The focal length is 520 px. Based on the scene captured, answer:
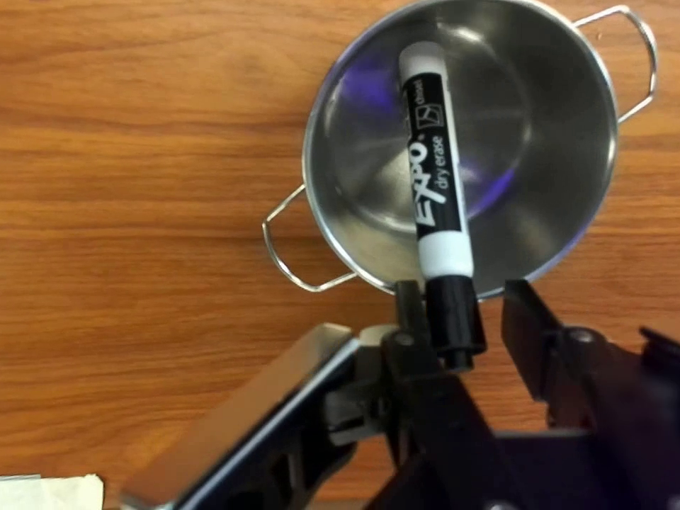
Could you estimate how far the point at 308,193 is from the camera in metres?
0.149

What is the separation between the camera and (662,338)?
116mm

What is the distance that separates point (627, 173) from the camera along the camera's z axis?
21.5cm

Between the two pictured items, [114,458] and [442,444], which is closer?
[442,444]

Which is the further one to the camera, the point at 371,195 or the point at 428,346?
the point at 371,195

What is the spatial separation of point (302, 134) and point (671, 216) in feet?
0.541

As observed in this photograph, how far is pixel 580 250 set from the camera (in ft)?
0.741

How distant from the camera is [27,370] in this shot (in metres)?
0.248

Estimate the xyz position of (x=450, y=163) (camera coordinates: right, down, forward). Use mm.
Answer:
(35, -28, 160)

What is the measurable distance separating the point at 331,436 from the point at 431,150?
0.317 ft

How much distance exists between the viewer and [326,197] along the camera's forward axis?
0.171m

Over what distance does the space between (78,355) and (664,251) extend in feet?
0.885

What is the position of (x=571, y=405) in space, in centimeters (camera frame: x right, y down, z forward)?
(4.7, 3.0, 10.1)

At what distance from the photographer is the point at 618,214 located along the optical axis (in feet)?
0.723

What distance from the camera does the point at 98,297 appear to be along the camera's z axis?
236 mm

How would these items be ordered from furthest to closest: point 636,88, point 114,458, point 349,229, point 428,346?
point 114,458, point 636,88, point 349,229, point 428,346

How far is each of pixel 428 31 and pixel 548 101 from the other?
0.047 m

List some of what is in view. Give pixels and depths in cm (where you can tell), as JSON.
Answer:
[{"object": "black marker", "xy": [436, 163], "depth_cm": 15.9}, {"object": "pot", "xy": [568, 142], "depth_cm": 16.5}, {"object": "table", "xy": [140, 178], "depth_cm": 21.8}, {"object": "wire handle", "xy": [270, 244]}]
